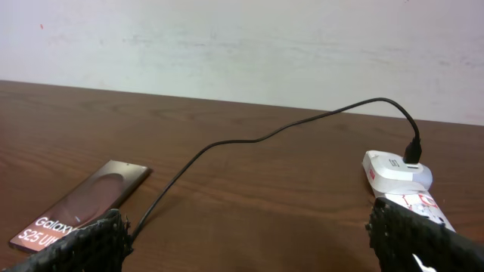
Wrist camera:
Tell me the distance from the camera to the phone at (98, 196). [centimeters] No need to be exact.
Looks like 34 centimetres.
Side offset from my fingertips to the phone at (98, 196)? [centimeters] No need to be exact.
20 centimetres to the left or so.
